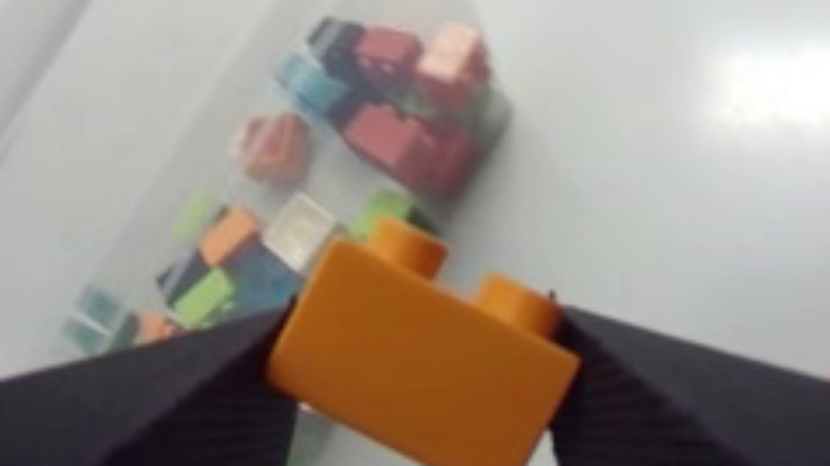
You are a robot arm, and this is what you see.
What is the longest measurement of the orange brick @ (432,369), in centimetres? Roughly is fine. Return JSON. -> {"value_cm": 3}
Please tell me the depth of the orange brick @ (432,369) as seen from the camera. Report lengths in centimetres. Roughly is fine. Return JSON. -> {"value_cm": 8}
